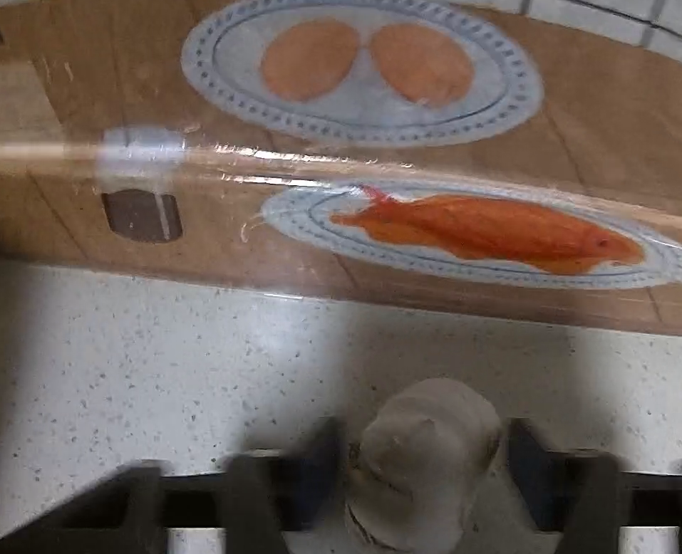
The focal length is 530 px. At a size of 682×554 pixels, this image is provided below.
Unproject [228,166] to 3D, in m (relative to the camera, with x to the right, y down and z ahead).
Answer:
(-0.037, -0.035, 0.166)

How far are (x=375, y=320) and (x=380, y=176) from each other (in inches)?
1.75

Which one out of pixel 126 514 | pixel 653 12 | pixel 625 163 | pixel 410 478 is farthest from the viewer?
pixel 625 163

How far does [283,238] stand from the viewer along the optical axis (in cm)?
17.1

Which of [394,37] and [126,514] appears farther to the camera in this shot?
[394,37]

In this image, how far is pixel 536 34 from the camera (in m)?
0.142

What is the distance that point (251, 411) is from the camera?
0.457ft

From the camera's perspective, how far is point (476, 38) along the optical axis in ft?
0.478

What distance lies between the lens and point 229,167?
166 millimetres

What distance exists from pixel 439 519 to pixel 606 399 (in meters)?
0.076

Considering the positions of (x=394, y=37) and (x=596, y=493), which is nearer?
(x=596, y=493)

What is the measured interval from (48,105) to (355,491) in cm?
16.8

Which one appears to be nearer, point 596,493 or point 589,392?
point 596,493

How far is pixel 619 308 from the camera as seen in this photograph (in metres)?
0.164

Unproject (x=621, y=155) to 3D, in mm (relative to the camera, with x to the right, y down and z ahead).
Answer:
(91, -42, 155)

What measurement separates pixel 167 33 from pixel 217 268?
8.0 centimetres

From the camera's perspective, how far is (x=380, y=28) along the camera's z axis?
0.148 meters

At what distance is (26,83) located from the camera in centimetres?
16.5

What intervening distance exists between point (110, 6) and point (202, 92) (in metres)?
0.046

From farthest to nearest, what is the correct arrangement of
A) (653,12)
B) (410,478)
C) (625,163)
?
(625,163) → (653,12) → (410,478)

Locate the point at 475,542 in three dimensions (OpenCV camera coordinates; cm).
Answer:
(2.9, 6.0, 10.7)

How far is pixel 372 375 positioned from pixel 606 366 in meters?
0.076

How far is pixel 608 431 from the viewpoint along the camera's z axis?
0.130 metres
